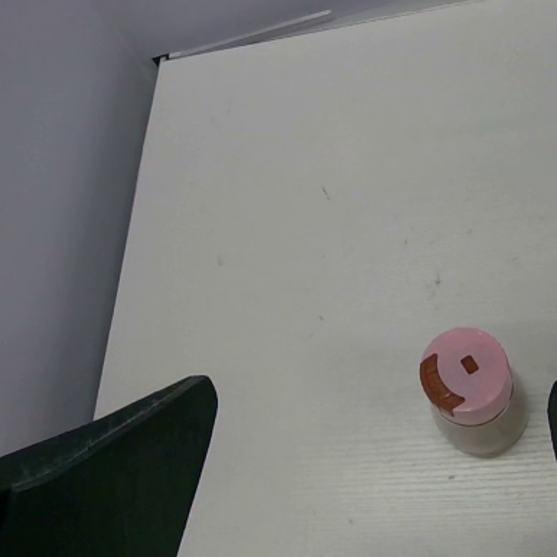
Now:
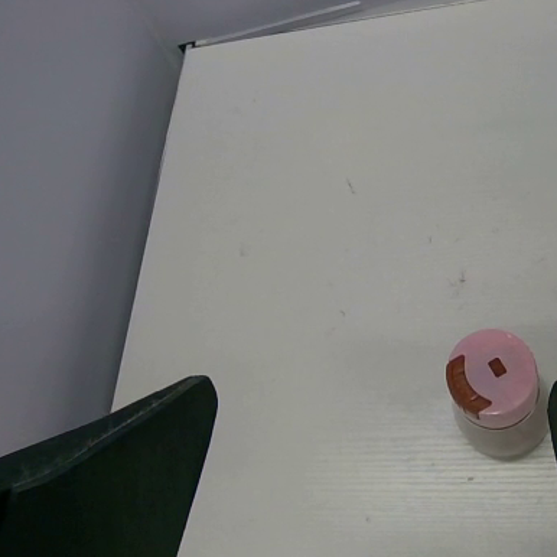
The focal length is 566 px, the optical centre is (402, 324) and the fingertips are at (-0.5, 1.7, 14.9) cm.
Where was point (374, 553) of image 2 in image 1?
[358, 554]
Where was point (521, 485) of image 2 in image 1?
[502, 481]
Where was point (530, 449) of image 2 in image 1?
[509, 445]
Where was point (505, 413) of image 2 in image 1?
[479, 409]
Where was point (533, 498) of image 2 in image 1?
[513, 494]
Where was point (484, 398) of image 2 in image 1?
[458, 395]
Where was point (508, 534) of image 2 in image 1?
[490, 530]
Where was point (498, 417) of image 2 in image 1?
[472, 414]
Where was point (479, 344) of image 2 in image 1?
[451, 342]
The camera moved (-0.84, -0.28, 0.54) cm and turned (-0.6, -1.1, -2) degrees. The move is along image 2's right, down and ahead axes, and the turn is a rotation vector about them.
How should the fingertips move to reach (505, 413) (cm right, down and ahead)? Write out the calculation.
Same point in image 1: (479, 409)
Lens distortion: small
With the camera's turn undone = (479, 409) rotated by (0.6, 1.1, 2) degrees = (487, 406)
Disparity in x = 487 - 505 = -18 px
Pixels from centre = 487 - 402 = 85 px
Depth = (focal length * move right - pixels from centre * move ahead) / disparity = (566 * (-0.84) - 85 * 0.54) / (-18) = (-475.44 - 45.9) / (-18) = -521.34 / (-18) = 29.0 cm
Right of the camera = (x - centre x) * depth / focal length = (505 - 402) * 29.0 / 566 = 5.3 cm
Down from the camera = (y - centre y) * depth / focal length = (413 - 324) * 29.0 / 566 = 4.6 cm
From the fingertips = (right, down, depth) - fingertips = (5.3, 4.6, 29.0) - (-0.5, 1.7, 14.9) = (5.8, 2.9, 14.1) cm
If I closed now, would that point be between the fingertips? no
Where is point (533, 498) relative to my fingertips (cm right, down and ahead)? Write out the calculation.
Same point in image 1: (513, 494)
Lens distortion: small
With the camera's turn undone = (513, 494) rotated by (0.6, 1.1, 2) degrees = (518, 492)
Disparity in x = 518 - 533 = -15 px
Pixels from centre = 518 - 402 = 116 px
Depth = (focal length * move right - pixels from centre * move ahead) / disparity = (566 * (-0.84) - 116 * 0.54) / (-15) = (-475.44 - 62.64) / (-15) = -538.08 / (-15) = 35.9 cm
Right of the camera = (x - centre x) * depth / focal length = (533 - 402) * 35.9 / 566 = 8.3 cm
Down from the camera = (y - centre y) * depth / focal length = (498 - 324) * 35.9 / 566 = 11.0 cm
From the fingertips = (right, down, depth) - fingertips = (8.3, 11.0, 35.9) - (-0.5, 1.7, 14.9) = (8.8, 9.3, 21.0) cm
If I closed now, would that point be between the fingertips? no
